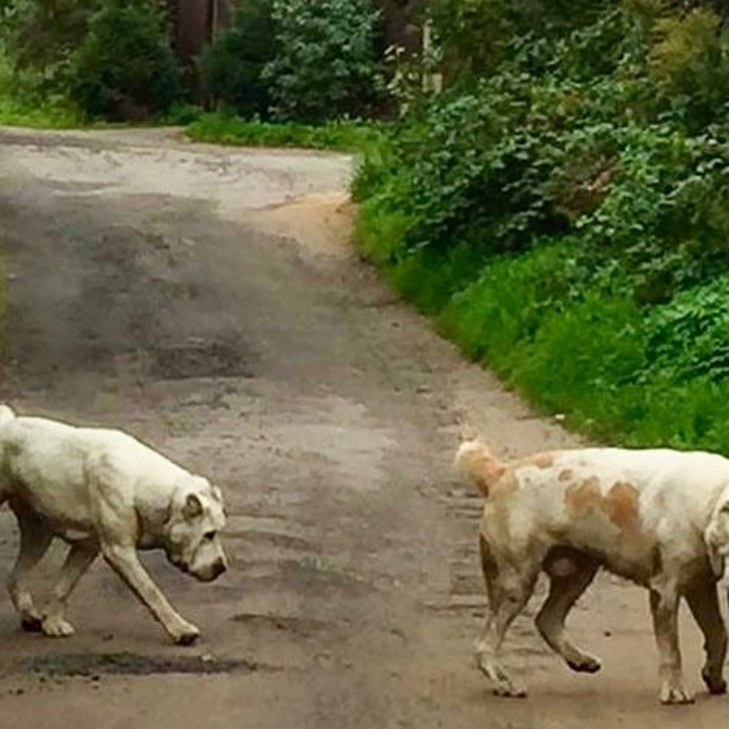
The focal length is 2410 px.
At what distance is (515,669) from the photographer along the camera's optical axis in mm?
9290

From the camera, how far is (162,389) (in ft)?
58.8

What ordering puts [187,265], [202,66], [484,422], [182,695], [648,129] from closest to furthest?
[182,695] → [484,422] → [648,129] → [187,265] → [202,66]

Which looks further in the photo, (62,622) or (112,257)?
(112,257)

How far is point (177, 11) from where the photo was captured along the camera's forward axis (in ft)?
143

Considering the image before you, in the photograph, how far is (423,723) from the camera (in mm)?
8344

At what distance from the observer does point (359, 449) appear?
1506 cm

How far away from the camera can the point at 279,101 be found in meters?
38.3

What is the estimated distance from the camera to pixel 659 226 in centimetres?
1770

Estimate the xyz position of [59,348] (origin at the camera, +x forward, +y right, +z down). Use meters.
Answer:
(19.77, -2.49, -0.13)

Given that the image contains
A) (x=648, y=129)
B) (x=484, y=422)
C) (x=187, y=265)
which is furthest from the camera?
(x=187, y=265)

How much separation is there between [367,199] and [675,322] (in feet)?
36.9

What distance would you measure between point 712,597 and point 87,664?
2396mm

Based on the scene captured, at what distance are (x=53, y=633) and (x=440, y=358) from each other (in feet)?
32.5

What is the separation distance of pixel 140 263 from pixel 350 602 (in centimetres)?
1377

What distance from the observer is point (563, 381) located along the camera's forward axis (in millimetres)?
16607

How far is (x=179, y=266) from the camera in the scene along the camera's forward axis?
2389cm

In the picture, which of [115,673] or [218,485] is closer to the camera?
[115,673]

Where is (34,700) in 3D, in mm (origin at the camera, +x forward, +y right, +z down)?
(8628, -1179, 1201)

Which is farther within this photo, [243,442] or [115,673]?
[243,442]

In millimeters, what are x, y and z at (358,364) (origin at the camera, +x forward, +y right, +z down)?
(19173, -49, 0)

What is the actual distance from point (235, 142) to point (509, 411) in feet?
67.9

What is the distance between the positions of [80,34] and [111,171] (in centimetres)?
1141
